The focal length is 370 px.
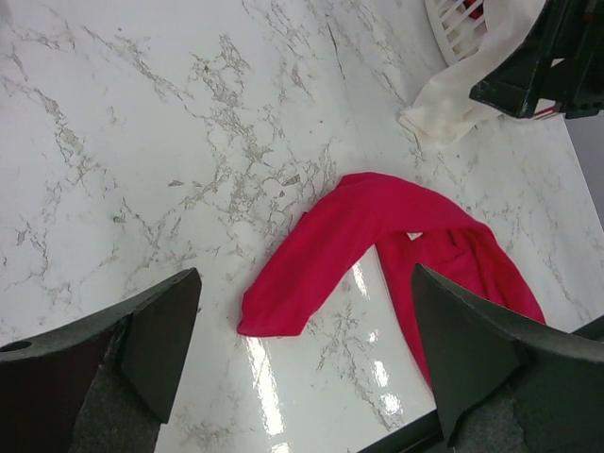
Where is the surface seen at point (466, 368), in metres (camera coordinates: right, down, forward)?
(0.042, 0.037, 0.098)

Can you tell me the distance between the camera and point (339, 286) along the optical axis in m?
0.42

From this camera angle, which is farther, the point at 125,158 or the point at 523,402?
the point at 125,158

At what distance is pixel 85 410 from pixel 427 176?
50.6 centimetres

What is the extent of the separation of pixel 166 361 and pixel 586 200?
2.699 ft

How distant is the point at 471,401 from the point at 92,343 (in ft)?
0.30

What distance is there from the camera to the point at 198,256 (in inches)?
14.02

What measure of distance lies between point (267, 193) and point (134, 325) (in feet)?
1.04

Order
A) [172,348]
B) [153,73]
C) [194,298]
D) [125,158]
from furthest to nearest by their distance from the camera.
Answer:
[153,73], [125,158], [194,298], [172,348]

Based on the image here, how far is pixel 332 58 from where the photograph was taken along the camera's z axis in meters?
0.49

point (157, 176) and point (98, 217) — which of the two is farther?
point (157, 176)

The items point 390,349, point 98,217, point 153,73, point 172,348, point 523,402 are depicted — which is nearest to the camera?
point 523,402

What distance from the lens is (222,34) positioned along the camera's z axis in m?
0.42

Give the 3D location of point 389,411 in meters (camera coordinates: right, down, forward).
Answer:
(0.091, 0.205, 0.410)

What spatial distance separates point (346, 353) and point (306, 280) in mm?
102

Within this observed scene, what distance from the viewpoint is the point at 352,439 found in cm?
38.3

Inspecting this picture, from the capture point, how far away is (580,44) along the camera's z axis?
30.6 cm

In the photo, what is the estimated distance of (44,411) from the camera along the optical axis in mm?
63

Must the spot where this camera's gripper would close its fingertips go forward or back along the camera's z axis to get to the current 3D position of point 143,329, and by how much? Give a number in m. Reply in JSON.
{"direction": "back", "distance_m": 0.051}

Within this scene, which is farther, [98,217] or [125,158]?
[125,158]

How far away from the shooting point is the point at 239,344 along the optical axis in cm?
35.4

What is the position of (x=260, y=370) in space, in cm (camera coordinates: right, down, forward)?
(-4.6, 13.8, 35.7)

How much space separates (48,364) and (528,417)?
88 millimetres

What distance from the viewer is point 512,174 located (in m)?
0.61

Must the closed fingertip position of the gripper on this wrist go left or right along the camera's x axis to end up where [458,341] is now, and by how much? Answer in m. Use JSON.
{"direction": "right", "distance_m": 0.044}

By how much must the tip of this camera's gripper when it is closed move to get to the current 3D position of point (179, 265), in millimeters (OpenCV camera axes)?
(-118, 17, 197)

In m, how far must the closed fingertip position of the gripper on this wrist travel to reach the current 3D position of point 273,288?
0.22
